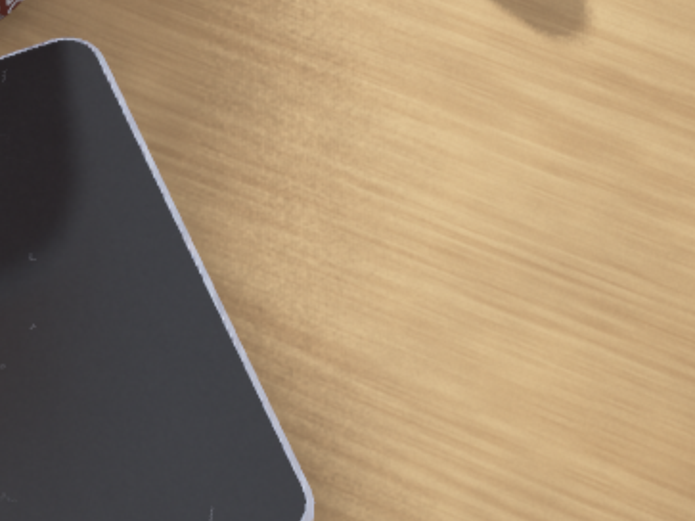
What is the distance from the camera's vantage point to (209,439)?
50.8 cm

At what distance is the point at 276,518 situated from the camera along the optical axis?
499 mm

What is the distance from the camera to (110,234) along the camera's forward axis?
21.08 inches

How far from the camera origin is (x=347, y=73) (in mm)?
573

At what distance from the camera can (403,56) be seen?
1.891 ft

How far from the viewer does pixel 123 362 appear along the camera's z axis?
20.38 inches

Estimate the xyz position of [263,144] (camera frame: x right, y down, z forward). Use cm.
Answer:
(-2.2, -3.0, 56.1)

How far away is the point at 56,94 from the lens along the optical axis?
0.556 meters

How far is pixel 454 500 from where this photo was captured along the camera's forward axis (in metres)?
0.512

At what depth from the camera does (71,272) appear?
53.0cm
